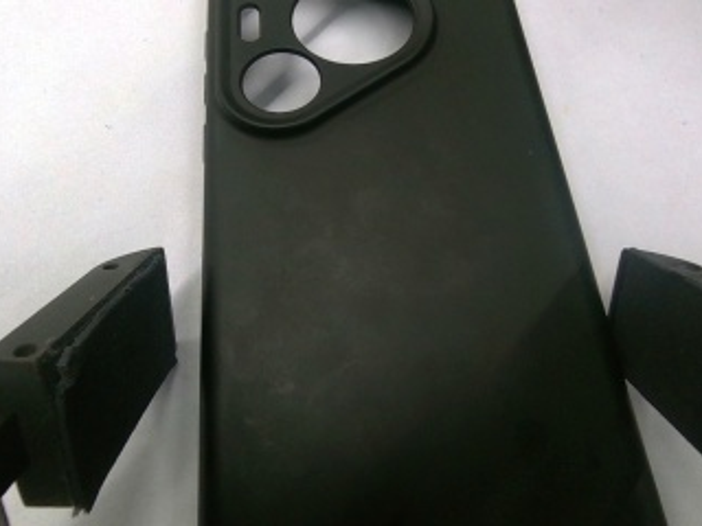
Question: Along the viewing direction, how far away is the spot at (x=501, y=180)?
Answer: 3.9 in.

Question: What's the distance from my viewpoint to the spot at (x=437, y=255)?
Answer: 3.7 in.

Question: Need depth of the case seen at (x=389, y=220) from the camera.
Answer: 3.8 in.

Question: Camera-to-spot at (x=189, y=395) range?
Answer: 3.6 in.

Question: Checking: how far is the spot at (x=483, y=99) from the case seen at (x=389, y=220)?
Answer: 1.5 in.

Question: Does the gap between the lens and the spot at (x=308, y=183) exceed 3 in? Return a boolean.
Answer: True

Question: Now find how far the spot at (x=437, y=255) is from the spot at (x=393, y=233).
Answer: 0.4 in.

